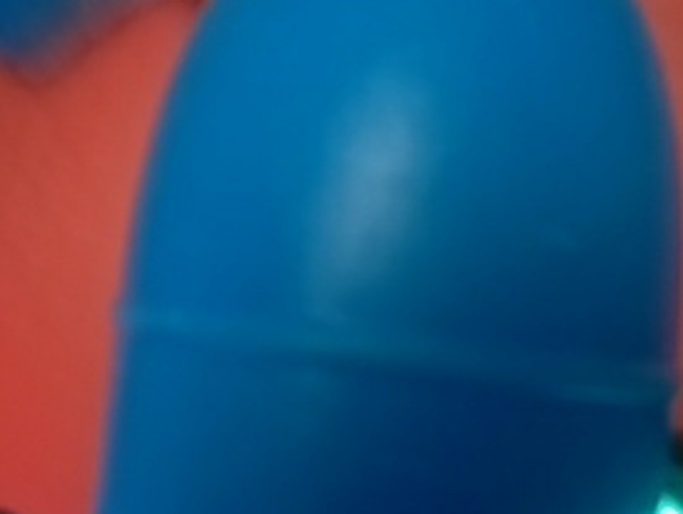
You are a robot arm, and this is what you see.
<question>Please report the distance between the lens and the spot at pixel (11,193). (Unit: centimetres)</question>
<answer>18 cm</answer>
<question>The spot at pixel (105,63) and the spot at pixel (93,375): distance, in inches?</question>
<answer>3 in</answer>
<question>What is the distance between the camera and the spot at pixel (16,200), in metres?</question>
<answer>0.18 m</answer>
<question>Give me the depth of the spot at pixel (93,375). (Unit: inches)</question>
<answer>7 in</answer>
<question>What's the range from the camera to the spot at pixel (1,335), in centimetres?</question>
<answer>18 cm</answer>
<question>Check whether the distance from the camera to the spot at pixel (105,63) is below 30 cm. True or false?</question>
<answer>true</answer>
